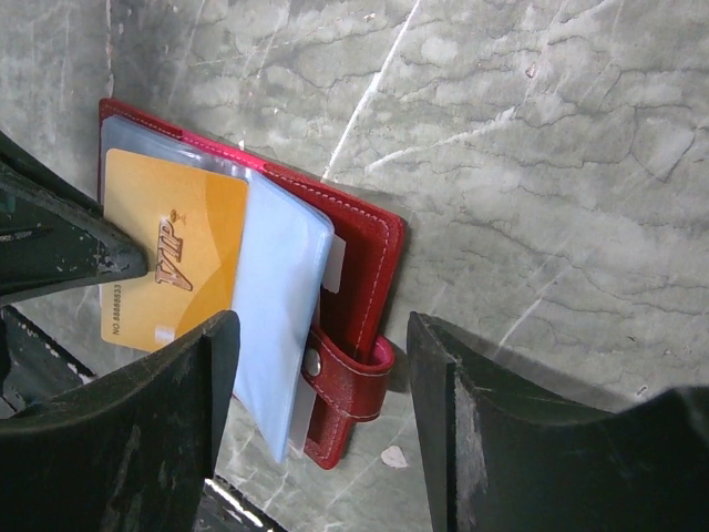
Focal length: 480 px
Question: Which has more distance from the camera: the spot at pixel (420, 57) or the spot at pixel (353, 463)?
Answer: the spot at pixel (353, 463)

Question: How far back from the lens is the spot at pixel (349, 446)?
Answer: 183mm

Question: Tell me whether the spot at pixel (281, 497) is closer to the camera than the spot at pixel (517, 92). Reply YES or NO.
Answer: NO

